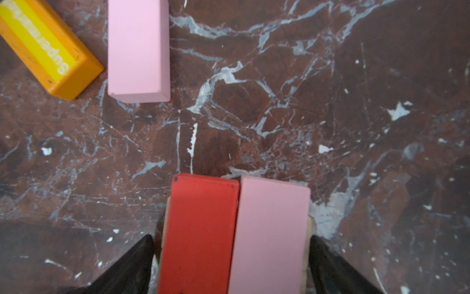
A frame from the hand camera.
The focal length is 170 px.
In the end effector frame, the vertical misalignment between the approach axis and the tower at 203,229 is 2.6 centimetres up.
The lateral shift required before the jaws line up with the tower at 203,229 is 1.0 centimetres to the left.
